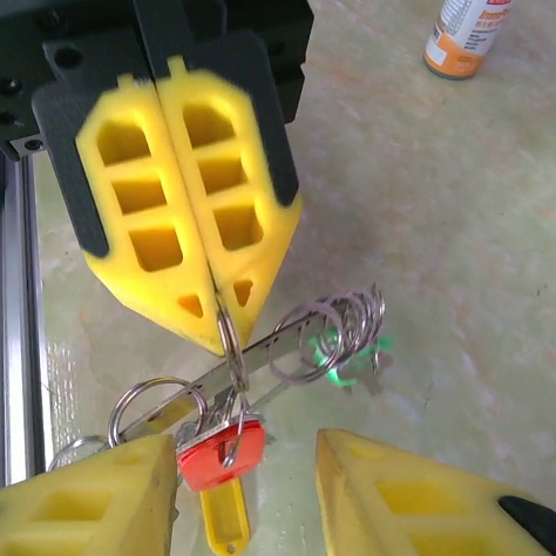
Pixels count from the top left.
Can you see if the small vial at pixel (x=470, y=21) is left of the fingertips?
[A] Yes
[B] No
[B] No
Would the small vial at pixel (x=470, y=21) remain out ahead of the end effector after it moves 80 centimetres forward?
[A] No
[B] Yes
[A] No
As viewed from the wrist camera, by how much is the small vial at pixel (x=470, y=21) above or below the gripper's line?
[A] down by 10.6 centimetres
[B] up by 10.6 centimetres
[B] up by 10.6 centimetres
